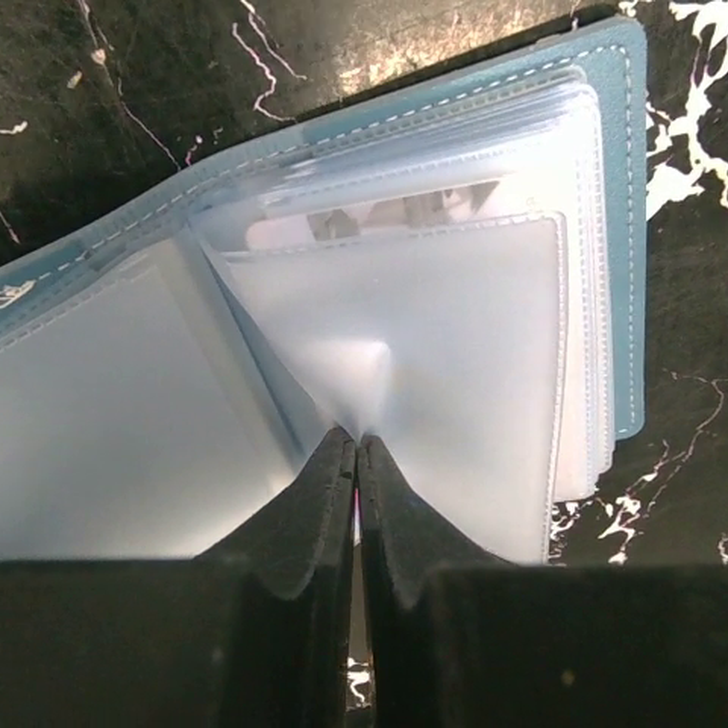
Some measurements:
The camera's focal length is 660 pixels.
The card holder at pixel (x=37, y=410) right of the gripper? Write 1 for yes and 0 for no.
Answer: 0
